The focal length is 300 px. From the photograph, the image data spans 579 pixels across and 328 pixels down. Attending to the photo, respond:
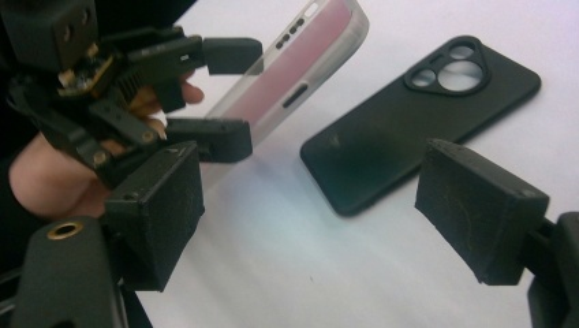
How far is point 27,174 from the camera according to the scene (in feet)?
0.599

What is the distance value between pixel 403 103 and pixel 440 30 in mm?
89

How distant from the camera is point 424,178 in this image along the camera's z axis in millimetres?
96

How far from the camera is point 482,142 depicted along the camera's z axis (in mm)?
199

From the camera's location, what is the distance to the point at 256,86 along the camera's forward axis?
0.188m

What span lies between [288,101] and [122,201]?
91mm

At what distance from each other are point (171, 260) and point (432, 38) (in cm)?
27.4

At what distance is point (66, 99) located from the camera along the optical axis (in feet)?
0.502

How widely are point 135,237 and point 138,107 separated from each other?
0.551 ft

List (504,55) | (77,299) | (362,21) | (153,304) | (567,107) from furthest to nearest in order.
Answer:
(153,304) → (504,55) → (567,107) → (362,21) → (77,299)

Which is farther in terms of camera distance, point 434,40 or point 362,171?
point 434,40

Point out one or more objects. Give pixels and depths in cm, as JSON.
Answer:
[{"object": "matte black case", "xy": [410, 129], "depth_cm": 21.5}]

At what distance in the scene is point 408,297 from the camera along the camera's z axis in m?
0.174

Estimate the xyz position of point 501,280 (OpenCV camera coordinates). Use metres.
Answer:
(0.053, 0.029, 0.073)

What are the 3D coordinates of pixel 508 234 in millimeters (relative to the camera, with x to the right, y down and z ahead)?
(50, 16, 67)

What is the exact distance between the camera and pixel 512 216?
66 millimetres

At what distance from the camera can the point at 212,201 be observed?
27.3cm

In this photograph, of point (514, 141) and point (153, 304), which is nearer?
point (514, 141)
